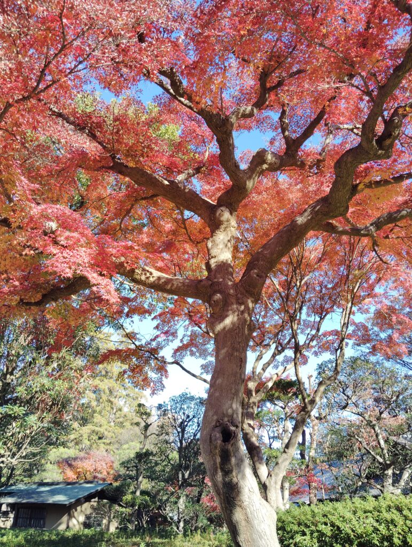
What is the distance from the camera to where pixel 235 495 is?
2.68 metres

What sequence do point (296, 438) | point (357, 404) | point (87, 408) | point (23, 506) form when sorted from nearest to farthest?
point (296, 438)
point (357, 404)
point (23, 506)
point (87, 408)

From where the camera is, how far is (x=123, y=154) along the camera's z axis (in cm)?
525

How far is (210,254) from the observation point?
4.29 metres

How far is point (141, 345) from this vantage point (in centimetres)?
712

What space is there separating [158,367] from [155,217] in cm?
300

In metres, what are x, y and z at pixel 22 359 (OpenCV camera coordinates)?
(-5.66, 2.66, 11.00)

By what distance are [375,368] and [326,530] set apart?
6.54m

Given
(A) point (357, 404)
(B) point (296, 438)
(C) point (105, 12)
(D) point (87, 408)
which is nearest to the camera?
(C) point (105, 12)

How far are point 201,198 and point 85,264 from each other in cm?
176

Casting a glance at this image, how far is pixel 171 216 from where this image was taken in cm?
669

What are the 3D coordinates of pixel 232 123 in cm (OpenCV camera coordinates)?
(33, -185, 440)

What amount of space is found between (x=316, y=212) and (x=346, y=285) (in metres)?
3.52

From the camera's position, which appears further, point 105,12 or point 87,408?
point 87,408

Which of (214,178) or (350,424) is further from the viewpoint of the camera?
(350,424)

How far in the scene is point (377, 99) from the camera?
134 inches

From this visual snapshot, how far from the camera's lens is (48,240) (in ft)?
13.3

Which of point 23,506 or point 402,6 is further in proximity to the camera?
point 23,506

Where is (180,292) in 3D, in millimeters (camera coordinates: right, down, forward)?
(-296, 230, 4207)

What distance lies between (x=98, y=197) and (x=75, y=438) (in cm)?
1929

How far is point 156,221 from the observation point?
7.21 meters

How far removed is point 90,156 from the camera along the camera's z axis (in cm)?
496

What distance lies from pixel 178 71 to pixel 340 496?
518 inches
